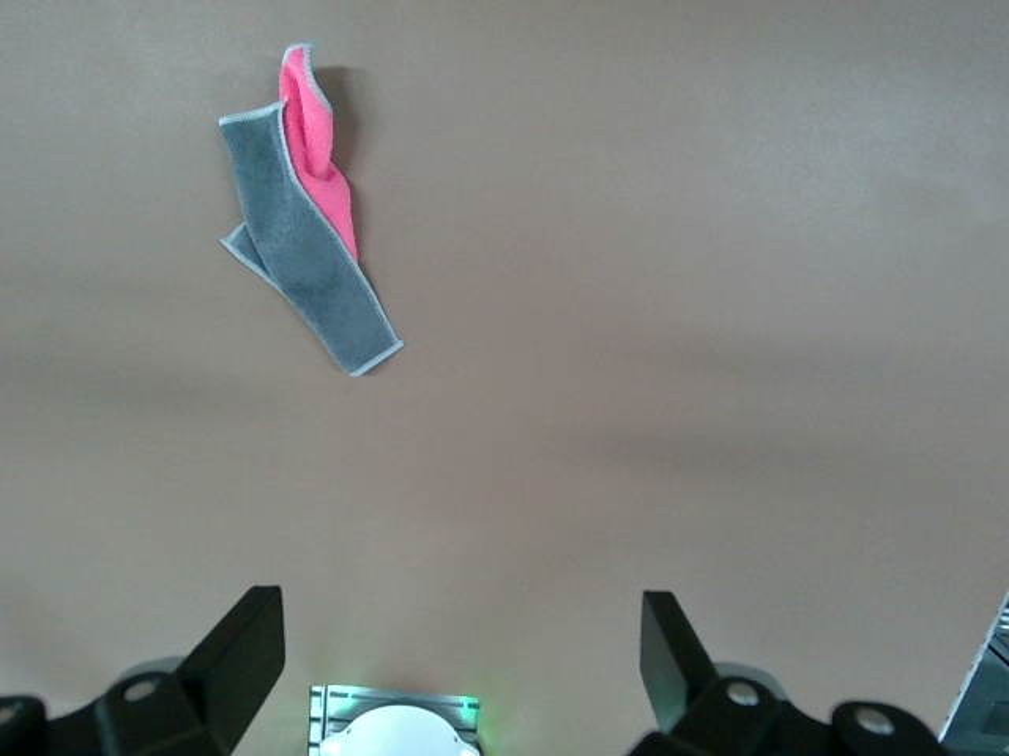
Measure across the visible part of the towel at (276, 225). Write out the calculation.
True size ≈ 12.4 cm
Edges: (222, 242), (351, 203)
Size in the image = √((351 − 222)² + (242 − 203)²) = 135 px
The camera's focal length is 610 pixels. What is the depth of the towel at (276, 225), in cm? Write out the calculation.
Distance from the camera = focal length × true size / size in the image = 610 × 12.4 / 135 = 56.0 cm
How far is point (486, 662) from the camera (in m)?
0.691
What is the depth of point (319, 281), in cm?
54.8
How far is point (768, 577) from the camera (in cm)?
66.6
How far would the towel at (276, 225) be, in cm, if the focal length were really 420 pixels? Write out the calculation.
Distance from the camera = focal length × true size / size in the image = 420 × 12.4 / 135 = 38.6 cm
